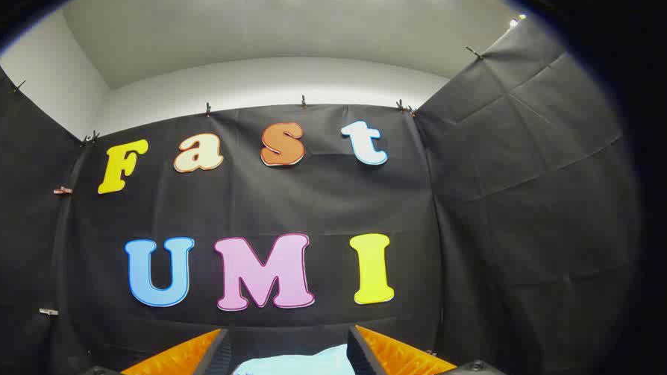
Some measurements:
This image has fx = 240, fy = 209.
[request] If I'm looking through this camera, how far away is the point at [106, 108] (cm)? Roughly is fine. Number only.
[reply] 145
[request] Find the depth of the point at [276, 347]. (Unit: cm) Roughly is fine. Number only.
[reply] 65
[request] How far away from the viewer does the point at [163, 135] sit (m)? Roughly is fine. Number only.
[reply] 1.02
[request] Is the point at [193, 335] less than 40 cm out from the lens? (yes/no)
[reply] No
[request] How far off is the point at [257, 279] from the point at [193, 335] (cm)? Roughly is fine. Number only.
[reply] 36
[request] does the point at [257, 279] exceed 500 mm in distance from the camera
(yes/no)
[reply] Yes
